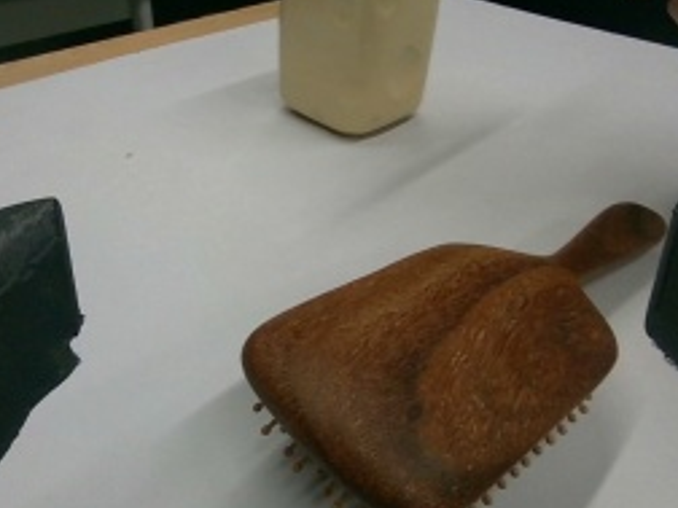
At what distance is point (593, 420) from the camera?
0.221 meters

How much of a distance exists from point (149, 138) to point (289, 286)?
0.541 ft

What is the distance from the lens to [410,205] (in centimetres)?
32.6

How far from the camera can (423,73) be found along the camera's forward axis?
390 millimetres

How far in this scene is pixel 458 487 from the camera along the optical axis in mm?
145

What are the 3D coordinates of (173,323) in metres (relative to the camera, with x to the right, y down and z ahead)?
(-0.069, 0.029, 0.242)

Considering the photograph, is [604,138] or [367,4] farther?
[604,138]

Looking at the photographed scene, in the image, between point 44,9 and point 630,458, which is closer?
point 630,458

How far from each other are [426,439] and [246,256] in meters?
0.154

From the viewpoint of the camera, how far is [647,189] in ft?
1.182

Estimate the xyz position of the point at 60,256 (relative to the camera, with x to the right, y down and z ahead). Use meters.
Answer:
(-0.040, 0.000, 0.082)

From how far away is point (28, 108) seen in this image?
387 mm

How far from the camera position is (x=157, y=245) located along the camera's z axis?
28.2 centimetres

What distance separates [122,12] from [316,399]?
1.886 m

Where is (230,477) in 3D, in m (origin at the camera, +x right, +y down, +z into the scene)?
(-0.036, 0.073, 0.190)

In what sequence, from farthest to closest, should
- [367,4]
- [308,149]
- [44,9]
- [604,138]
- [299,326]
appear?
1. [44,9]
2. [604,138]
3. [308,149]
4. [367,4]
5. [299,326]

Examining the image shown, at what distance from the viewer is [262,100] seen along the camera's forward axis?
42.3cm

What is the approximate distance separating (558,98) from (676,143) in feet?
0.304

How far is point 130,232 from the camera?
0.945 feet

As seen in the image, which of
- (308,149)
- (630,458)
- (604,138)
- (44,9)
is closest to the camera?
(630,458)

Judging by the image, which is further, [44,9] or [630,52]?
[44,9]

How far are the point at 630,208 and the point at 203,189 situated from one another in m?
0.223

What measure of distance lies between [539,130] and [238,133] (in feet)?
0.688
